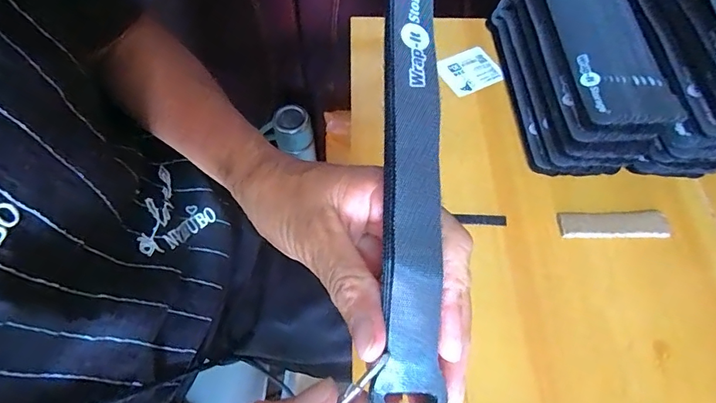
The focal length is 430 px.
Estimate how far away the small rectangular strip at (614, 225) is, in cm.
35.1
